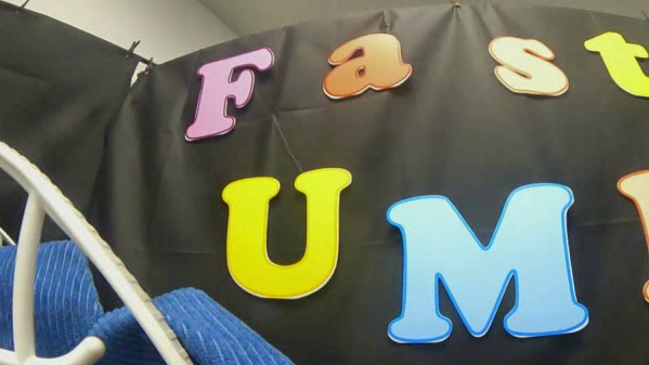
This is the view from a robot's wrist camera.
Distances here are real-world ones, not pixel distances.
Query: So how far is the spot at pixel (206, 50) from the spot at pixel (251, 142)?
Result: 22.8 inches or so.
Query: Could you estimate how far the spot at pixel (348, 22) is from the camera?
Result: 38.9 inches.
Query: Looking at this photo, what's the depth of the spot at pixel (251, 142)?
Result: Approximately 35.9 inches.
Query: From the camera, how far is the spot at pixel (472, 230)?
Result: Roughly 22.6 inches from the viewpoint.
Query: From where this photo was taken, how far away is the spot at pixel (321, 51)?
Result: 37.9 inches from the camera.
Query: Please report the distance between the lens and the spot at pixel (596, 225).
Result: Approximately 18.9 inches.
